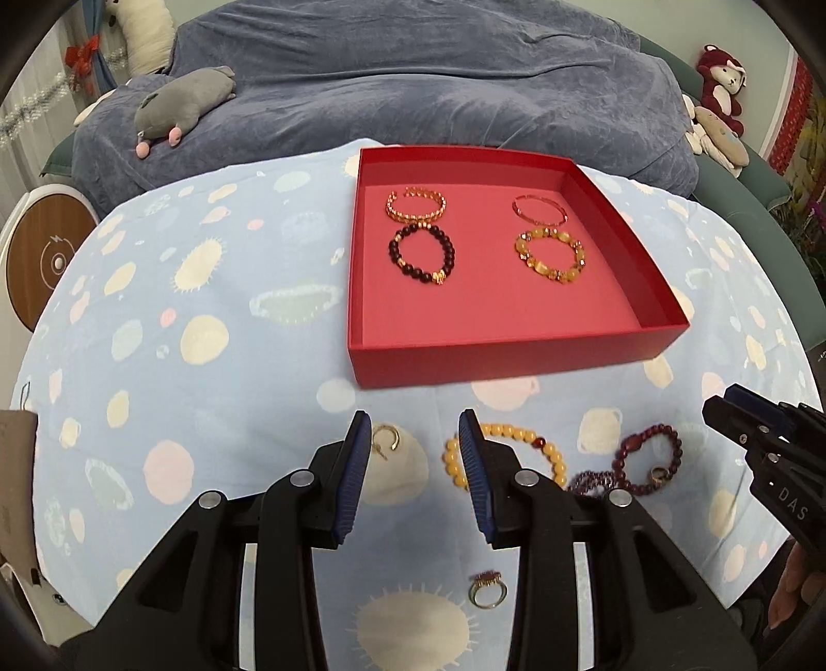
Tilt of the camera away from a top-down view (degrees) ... 33 degrees
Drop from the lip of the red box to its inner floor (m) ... 0.049m
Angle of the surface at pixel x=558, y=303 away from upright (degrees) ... 90 degrees
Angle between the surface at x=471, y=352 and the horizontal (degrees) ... 90 degrees
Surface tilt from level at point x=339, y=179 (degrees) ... 0 degrees
